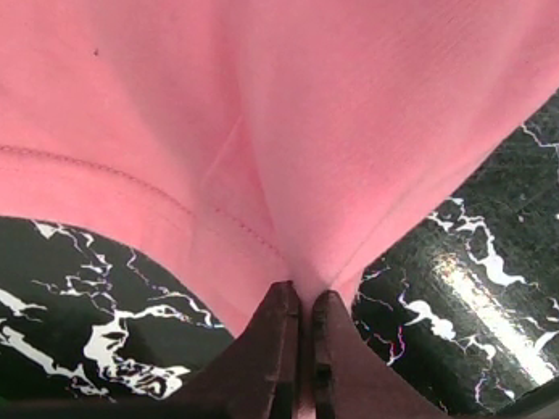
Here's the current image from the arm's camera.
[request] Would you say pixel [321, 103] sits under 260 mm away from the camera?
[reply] Yes.
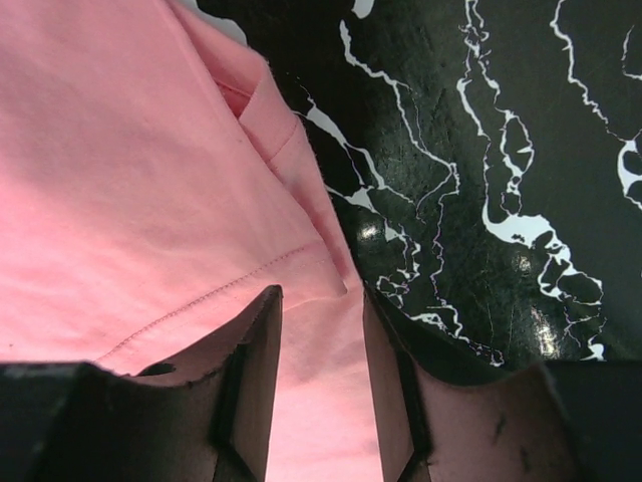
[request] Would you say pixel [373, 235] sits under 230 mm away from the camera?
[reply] Yes.
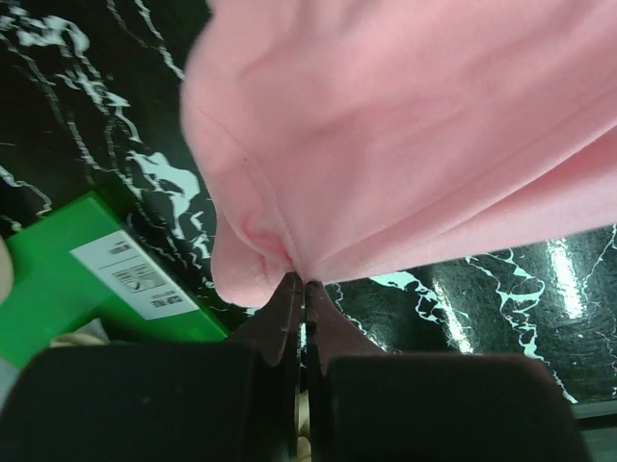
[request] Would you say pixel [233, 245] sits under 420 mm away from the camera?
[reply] Yes.
